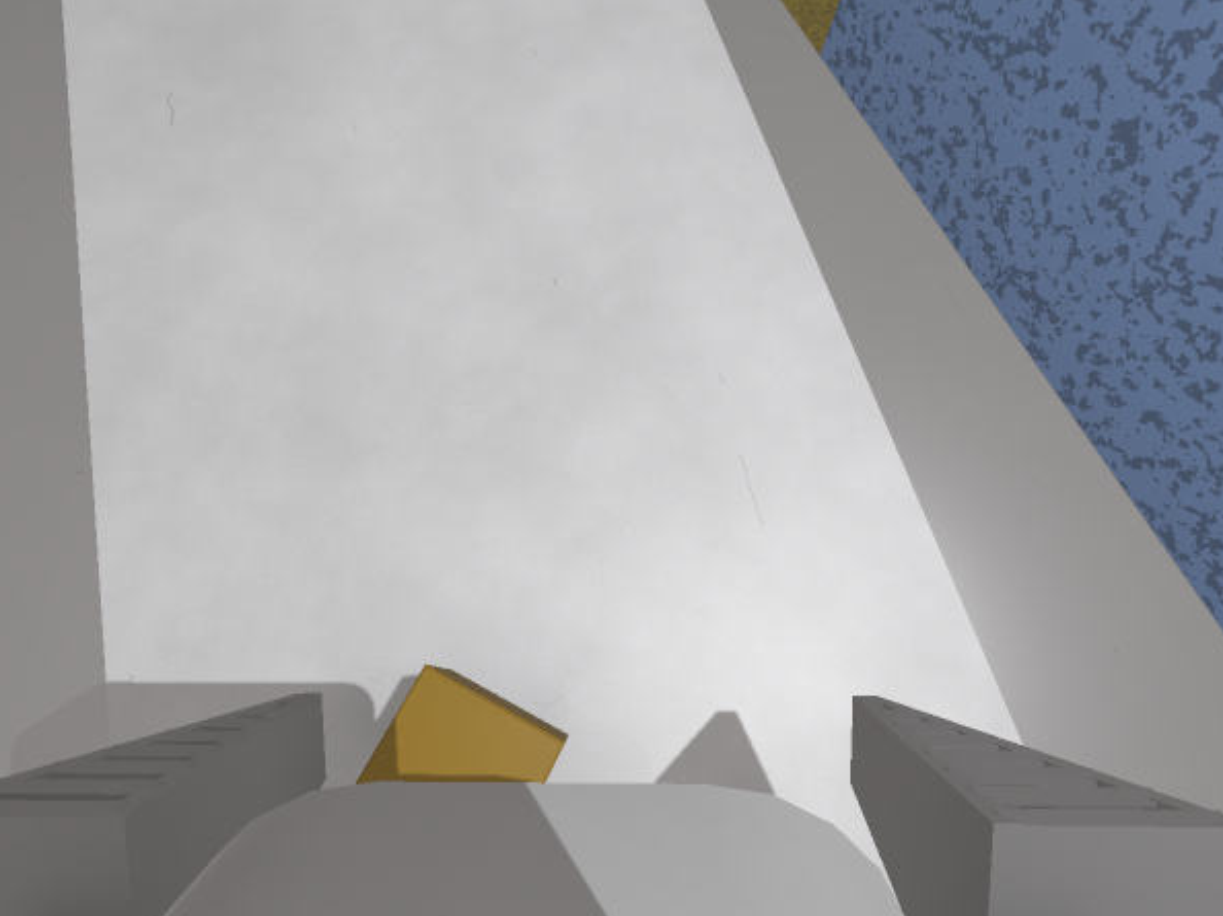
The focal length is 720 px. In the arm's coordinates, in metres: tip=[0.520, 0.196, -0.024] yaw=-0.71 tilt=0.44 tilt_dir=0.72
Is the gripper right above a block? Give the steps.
Block: pixel (462, 735)
Where the gripper would land: (585, 727)
Gap right in the image ≈ -0.026 m
Gap up in the image ≈ 0.000 m
Image right, in the arm's axes = (cos(yaw), sin(yaw)) = (cos(-0.71), sin(-0.71)) = (0.758, -0.652)
Image up, in the arm's axes = (-sin(yaw), cos(yaw)) = (0.652, 0.758)
Move = gap right * image right + gap up * image up = -0.026 * (0.758, -0.652) + 0.000 * (0.652, 0.758) = (-0.020, 0.017) m
New position = tip + move = (0.520, 0.196) + (-0.020, 0.017) = (0.500, 0.213) m
Length of the move = sqrt((-0.020)^2 + 0.017^2) = 0.026 m
Lined up (within 0.02 m)? 0.026 >= 0.02, so no
